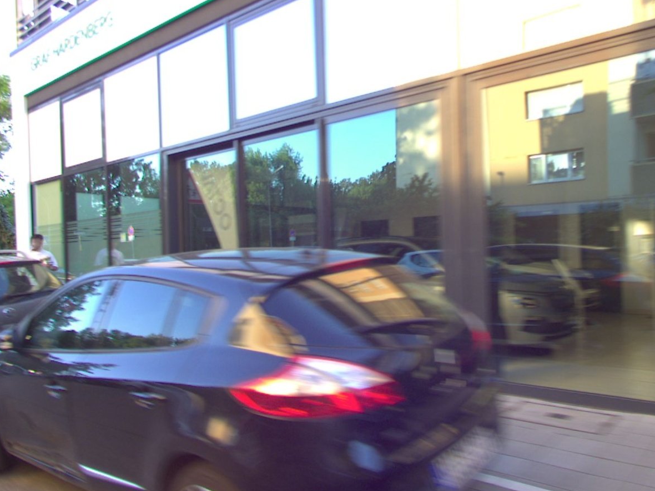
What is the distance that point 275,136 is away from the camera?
708 cm

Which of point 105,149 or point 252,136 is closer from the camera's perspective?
point 252,136

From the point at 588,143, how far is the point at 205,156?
5.45m

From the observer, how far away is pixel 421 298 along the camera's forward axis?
2.58 metres

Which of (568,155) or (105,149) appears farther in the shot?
(105,149)

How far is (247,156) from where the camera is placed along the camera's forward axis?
24.6ft

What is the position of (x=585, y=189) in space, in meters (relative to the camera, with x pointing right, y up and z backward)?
(2.17, 0.46, -4.65)

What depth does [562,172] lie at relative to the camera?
471cm

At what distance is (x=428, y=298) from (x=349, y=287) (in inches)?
16.3

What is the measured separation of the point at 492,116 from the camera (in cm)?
518

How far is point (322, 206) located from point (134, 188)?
45.7m

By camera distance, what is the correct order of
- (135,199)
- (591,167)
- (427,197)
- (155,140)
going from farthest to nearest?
(135,199)
(427,197)
(155,140)
(591,167)

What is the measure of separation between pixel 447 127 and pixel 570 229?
1.53 meters

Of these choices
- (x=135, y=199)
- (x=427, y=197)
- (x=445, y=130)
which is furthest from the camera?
(x=135, y=199)

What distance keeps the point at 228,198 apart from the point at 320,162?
7.77ft

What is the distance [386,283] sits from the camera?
259 centimetres

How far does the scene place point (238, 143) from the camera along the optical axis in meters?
7.85

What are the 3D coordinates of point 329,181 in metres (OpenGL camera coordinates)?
(0.03, 0.73, -6.47)

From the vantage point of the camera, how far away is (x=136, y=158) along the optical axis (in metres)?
9.24

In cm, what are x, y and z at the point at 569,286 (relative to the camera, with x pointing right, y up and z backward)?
(208, -34, -474)

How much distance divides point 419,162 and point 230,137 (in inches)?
865

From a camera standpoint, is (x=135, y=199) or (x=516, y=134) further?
(x=135, y=199)

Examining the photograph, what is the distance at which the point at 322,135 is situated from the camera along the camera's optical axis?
648 centimetres
